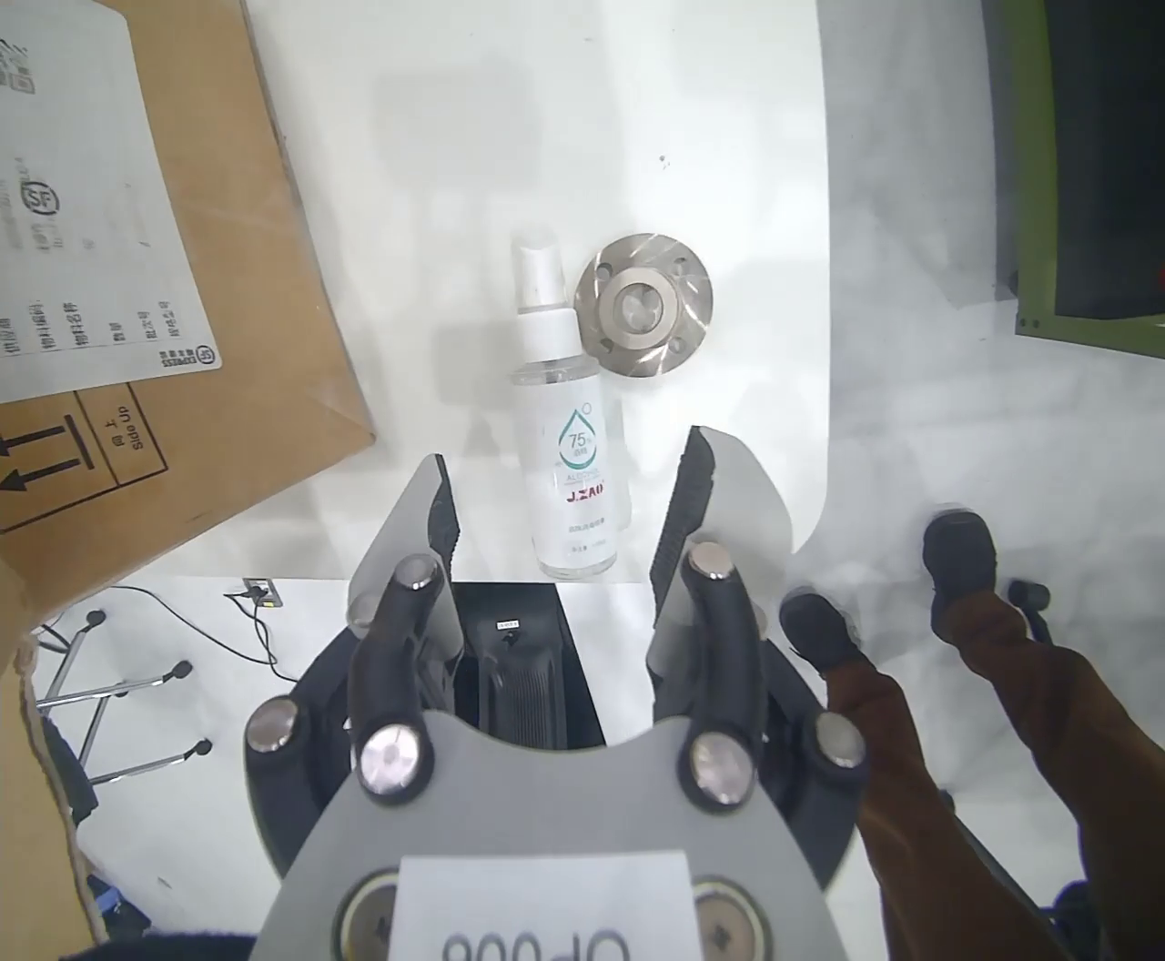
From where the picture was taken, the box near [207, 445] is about 6.1 inches away.
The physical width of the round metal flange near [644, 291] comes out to 2.2 inches.
